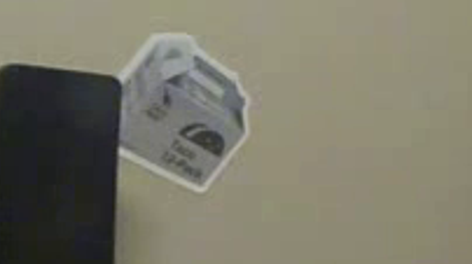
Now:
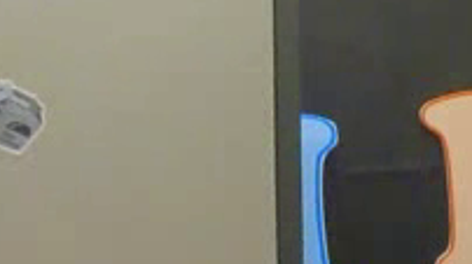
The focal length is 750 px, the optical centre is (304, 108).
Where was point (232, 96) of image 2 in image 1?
[469, 109]
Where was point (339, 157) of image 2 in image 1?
hidden
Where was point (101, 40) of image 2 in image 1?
[292, 14]
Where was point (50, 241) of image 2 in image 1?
out of view
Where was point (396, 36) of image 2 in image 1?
out of view
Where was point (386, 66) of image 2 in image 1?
out of view
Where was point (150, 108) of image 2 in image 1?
[359, 120]
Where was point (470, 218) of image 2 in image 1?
out of view
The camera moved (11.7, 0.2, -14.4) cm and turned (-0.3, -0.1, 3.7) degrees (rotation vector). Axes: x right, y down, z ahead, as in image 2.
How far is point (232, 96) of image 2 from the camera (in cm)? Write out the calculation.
In image 1: (469, 109)
Lens distortion: small
With the camera's turn undone = (469, 109) rotated by (0.3, 0.1, -3.7) degrees = (470, 94)
Parallax in x = 470 - 232 = 238 px
Pixels from centre = 470 - 304 = 166 px
Depth = (focal length × move right - pixels from centre × move ahead) / parallax = (750 × 11.7 - 166 × (-14.4)) / 238 = (8775 - (-2390.4)) / 238 = 11165.4 / 238 = 46.9 cm
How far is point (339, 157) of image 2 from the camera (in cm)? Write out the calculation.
In image 1: hidden, so can't triangulate
Depth ≈ 104.0 cm
